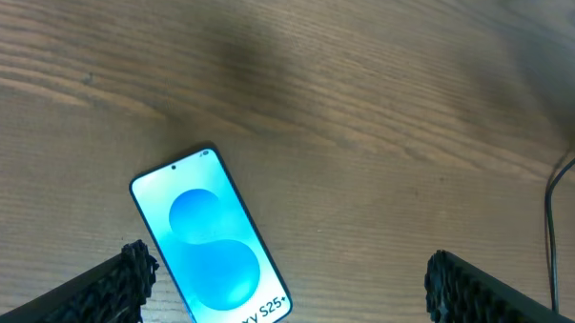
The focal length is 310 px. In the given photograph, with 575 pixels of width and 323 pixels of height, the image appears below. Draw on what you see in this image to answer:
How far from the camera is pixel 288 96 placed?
0.306 m

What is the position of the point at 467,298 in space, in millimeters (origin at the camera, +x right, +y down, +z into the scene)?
(47, 36, 80)

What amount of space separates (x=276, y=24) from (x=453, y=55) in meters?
0.226

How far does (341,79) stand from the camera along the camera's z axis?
0.327m

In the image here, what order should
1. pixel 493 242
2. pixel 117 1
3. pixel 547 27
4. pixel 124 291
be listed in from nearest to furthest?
pixel 124 291
pixel 117 1
pixel 493 242
pixel 547 27

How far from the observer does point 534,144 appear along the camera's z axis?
389 millimetres

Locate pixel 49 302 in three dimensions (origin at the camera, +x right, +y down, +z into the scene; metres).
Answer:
(-0.050, 0.030, 0.065)

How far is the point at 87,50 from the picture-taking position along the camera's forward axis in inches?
10.33

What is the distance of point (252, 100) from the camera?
0.967 ft

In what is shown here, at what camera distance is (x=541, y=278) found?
352 mm

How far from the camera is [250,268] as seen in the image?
10.14 inches

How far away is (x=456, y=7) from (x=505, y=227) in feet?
0.925

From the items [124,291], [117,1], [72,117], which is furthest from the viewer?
[117,1]

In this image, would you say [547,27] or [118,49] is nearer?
[118,49]

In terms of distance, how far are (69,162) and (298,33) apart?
0.241m

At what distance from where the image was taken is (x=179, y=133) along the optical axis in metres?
0.271

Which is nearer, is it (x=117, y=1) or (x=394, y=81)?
(x=117, y=1)

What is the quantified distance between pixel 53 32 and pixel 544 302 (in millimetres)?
564

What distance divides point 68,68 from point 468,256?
0.424 meters

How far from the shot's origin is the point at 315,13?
33.3cm

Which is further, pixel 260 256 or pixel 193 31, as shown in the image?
pixel 193 31

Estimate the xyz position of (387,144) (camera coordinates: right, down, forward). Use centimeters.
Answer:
(10.6, -1.8, 32.7)

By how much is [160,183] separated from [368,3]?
0.987ft
